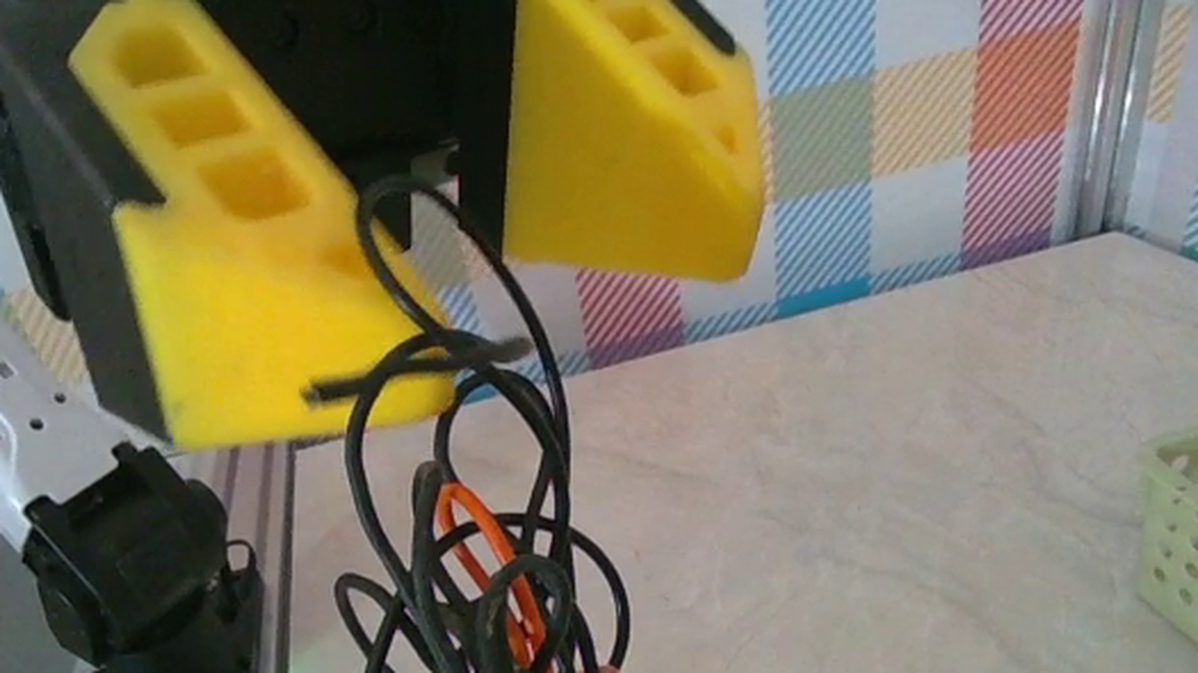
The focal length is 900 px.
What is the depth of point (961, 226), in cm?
78.4
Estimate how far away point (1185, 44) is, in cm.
67.0
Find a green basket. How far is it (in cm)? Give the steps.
Location: (1190, 464)
Edges: (1185, 434), (1185, 633)
Size in the image = 633 - 434 = 199 px
Actual size ~ 8.9 cm
Depth = focal length * actual size / size in the image = 900 * 8.9 / 199 = 40.3 cm
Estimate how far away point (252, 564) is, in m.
0.553
